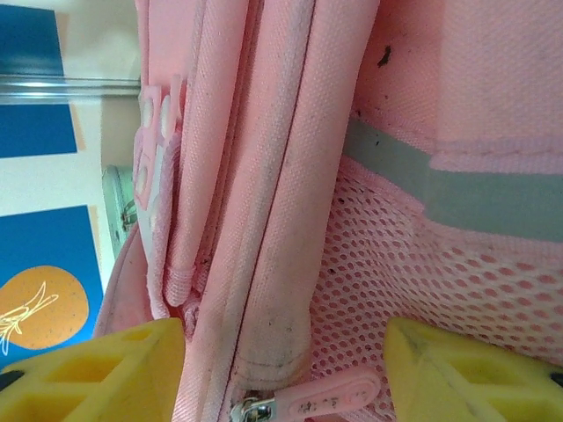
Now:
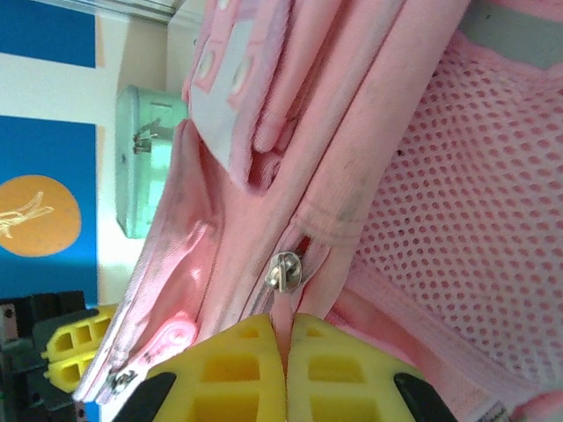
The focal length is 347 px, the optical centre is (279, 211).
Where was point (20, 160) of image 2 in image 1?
[20, 255]
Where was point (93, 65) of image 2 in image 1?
[75, 150]
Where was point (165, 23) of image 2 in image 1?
[135, 96]
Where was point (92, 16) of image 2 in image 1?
[67, 105]
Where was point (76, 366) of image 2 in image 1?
out of view
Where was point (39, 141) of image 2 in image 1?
[35, 234]
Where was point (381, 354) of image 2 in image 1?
on the gripper
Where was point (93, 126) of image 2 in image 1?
[85, 207]
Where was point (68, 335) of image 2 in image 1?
out of view
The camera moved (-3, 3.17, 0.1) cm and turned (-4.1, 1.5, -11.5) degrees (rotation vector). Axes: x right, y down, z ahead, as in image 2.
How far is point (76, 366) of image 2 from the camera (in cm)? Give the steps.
In image 1: out of view, so can't triangulate
Depth by eye ~ 21.4 cm
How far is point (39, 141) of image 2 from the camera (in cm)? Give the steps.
In image 1: (35, 234)
Lens distortion: small
Corrected for the turn = (35, 234) rotated by (4.1, -1.5, 11.5) degrees = (23, 158)
Disparity in y = 158 - 141 = 17 px
Pixels from centre = 158 - 211 = -53 px
Depth = (focal length * move down - pixels from centre * move ahead) / disparity = (347 * 3.17 - (-53) * 0.1) / 17 = (1099.99 - (-5.3)) / 17 = 1105.29 / 17 = 65.0 cm
